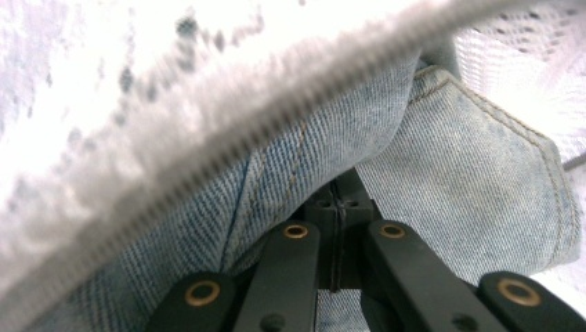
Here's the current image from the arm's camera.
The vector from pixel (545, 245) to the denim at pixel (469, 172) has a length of 4.5 cm.
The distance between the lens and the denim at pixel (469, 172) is 10.2 cm.
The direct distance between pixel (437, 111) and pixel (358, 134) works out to 3.8 cm.
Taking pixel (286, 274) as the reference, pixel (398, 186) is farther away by 4.5 cm.
